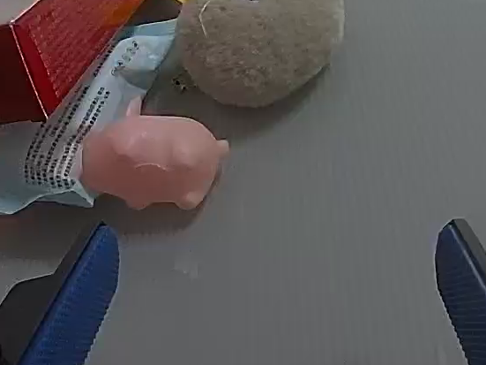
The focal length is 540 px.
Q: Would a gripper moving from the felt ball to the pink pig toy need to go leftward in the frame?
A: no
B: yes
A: B
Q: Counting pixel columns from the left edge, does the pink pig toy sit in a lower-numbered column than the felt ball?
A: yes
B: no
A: A
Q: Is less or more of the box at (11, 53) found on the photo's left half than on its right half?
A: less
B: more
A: B
